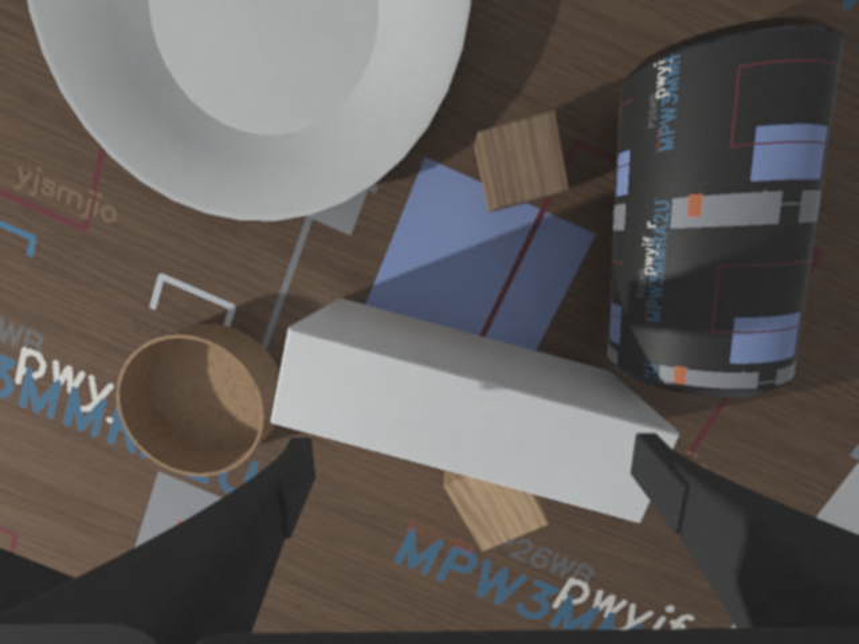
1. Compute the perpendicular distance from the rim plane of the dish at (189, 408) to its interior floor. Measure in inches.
approx. 0.9 inches
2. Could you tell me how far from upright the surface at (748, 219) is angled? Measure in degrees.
approx. 82 deg
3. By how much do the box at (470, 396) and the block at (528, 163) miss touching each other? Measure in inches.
approx. 2.4 inches
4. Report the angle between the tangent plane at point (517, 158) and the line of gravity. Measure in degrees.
approx. 90 deg
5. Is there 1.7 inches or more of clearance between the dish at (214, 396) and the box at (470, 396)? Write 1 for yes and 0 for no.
0
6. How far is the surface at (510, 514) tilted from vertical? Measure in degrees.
approx. 90 deg
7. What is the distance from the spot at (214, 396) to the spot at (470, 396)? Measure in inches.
approx. 6.2 inches
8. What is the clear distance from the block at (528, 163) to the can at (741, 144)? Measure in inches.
approx. 0.8 inches
